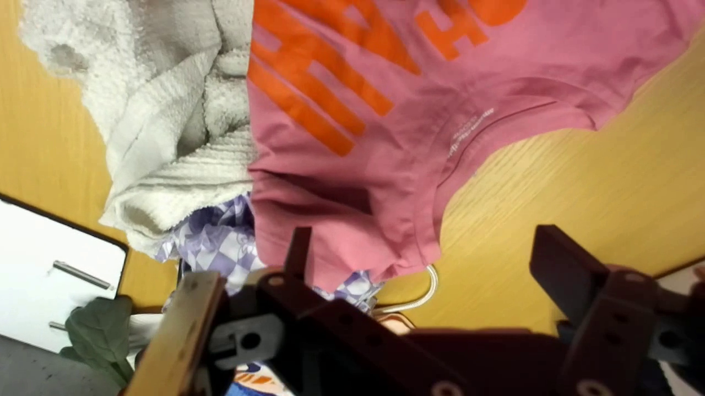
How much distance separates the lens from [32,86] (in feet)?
0.970

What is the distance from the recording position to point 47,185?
0.362 m

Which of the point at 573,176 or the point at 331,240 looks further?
the point at 573,176

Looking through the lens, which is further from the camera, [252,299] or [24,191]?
[24,191]

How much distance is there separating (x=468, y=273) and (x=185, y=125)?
0.261 m

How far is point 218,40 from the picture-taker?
0.769 feet

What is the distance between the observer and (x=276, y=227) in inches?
8.54

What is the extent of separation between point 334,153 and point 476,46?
0.097 m

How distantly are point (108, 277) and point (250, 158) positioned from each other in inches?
12.01

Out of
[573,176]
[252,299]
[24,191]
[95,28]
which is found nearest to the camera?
[252,299]

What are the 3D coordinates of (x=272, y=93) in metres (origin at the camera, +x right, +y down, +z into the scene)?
(-0.042, -0.055, 0.212)

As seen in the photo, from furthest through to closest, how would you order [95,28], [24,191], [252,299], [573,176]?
1. [24,191]
2. [573,176]
3. [95,28]
4. [252,299]

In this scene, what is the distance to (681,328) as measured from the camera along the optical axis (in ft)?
0.336

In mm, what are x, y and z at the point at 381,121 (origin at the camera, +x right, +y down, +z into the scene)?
(17, -44, 229)

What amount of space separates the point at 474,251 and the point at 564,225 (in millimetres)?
71

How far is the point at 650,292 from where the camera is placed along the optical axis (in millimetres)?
102

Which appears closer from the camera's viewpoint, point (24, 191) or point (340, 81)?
point (340, 81)

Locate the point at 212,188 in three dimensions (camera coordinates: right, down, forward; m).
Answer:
(-0.082, -0.006, 0.237)

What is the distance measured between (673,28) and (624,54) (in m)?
0.023

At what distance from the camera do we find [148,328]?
475 millimetres

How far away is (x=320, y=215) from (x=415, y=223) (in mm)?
65

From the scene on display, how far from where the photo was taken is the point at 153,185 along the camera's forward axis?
24.1 centimetres

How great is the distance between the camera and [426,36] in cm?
21.3
